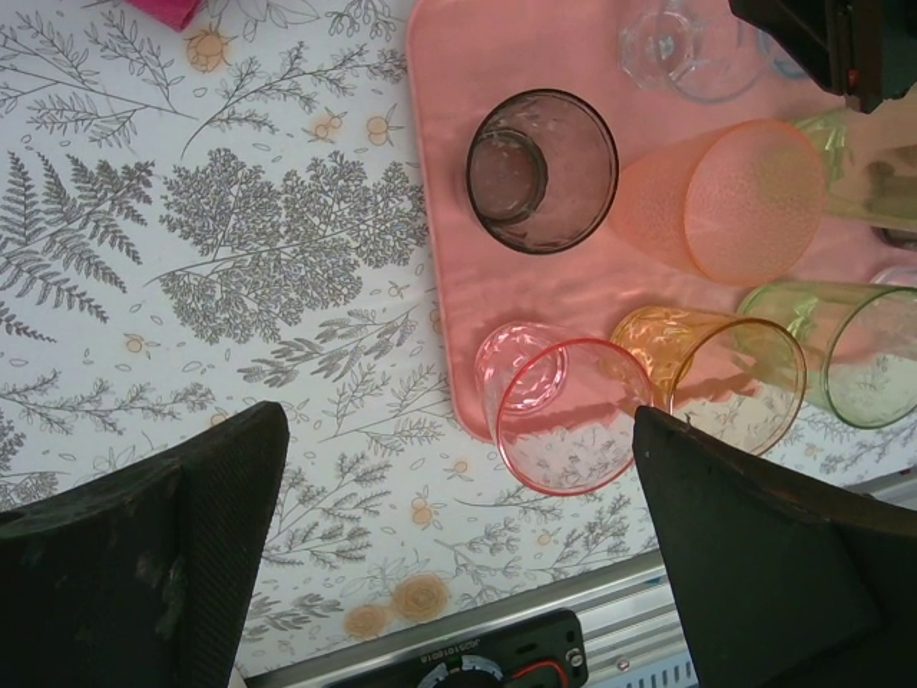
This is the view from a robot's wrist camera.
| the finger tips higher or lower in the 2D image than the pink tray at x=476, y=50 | lower |
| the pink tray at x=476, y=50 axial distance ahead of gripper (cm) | 24 |
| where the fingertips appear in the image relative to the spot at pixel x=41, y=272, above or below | below |
